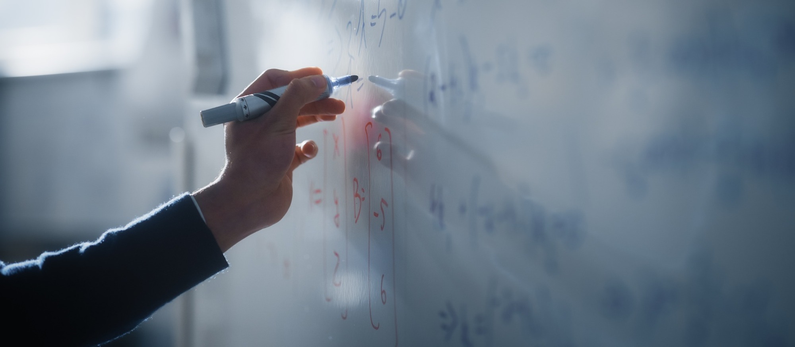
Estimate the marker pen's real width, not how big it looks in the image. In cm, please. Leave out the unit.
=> 1.6
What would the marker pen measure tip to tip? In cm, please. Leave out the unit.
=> 13.2
